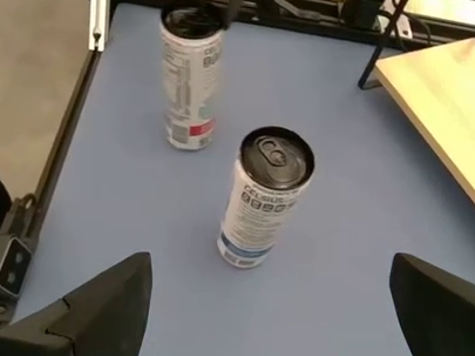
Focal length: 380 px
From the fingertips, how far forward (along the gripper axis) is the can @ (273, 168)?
15.9 cm.
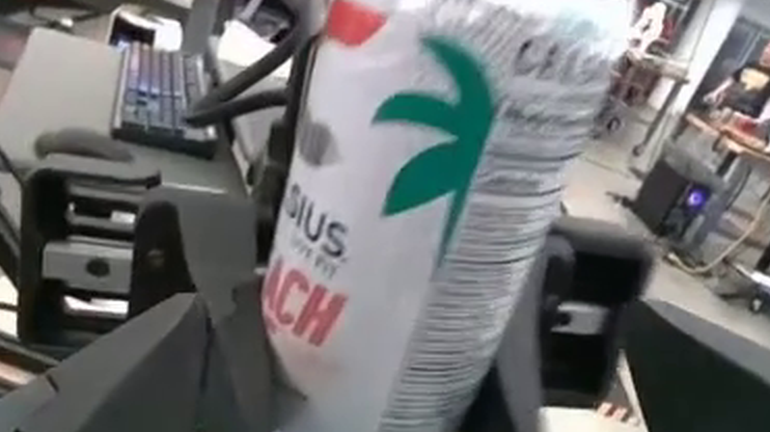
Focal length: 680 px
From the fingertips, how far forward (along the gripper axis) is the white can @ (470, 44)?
1.4 cm.
